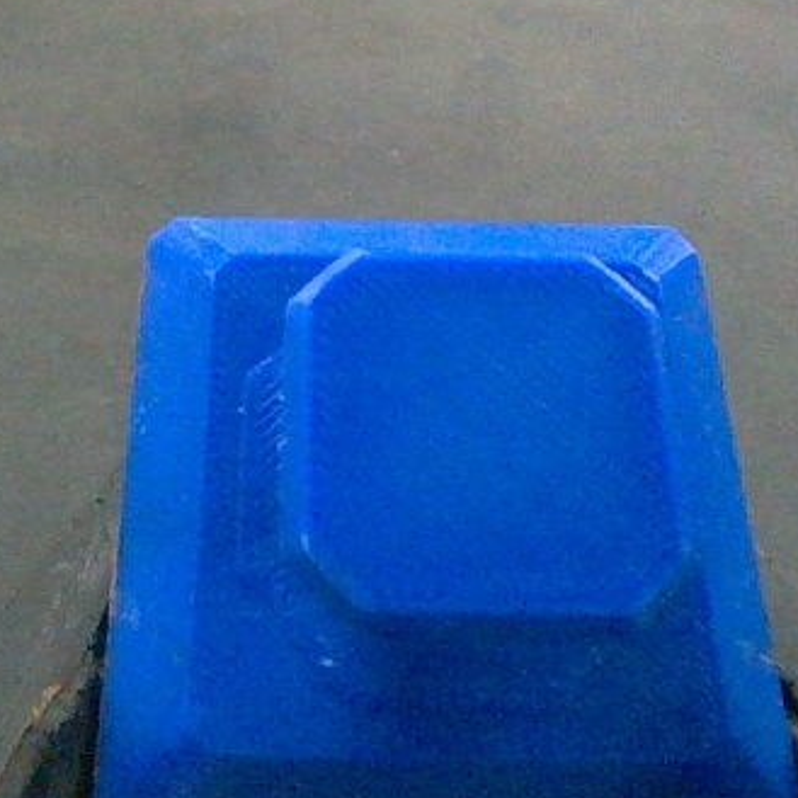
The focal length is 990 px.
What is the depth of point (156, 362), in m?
0.070
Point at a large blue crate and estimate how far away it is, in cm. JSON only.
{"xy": [435, 578], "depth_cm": 6.2}
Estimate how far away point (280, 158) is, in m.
0.667
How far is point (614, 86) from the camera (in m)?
0.820
